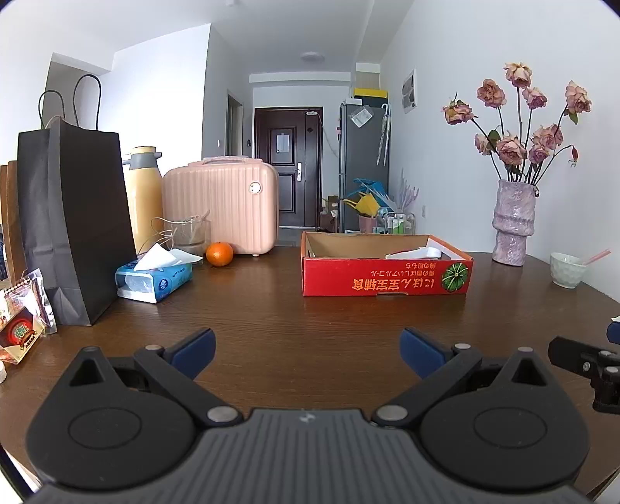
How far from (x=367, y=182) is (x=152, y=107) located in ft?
8.165

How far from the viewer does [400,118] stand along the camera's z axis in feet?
8.398

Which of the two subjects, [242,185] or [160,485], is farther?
[242,185]

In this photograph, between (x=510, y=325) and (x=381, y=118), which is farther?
(x=381, y=118)

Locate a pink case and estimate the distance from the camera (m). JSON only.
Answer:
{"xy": [221, 209], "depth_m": 0.690}

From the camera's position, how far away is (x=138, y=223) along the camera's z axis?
0.696m

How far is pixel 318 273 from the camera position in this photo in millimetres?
494

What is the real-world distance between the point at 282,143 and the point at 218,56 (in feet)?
7.080

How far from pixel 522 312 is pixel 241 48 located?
13.503ft

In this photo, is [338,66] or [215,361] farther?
[338,66]

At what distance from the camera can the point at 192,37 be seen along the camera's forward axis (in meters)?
2.284

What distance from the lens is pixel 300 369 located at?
1.026 ft

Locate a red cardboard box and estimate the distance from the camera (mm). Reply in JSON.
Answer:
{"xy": [388, 277], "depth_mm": 497}

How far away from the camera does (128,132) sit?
2587mm

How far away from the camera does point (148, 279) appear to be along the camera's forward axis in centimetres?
44.0

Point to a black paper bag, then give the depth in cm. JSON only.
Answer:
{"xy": [74, 229], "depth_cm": 33.0}

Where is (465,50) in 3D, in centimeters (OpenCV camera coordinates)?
(86.8, -114.9, 111.8)

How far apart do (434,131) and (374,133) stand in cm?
137.1

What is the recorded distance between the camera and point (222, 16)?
213.7cm

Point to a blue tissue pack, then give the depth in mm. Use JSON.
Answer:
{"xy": [155, 277], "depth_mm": 448}

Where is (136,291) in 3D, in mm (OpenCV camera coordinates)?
(-310, 60, 452)
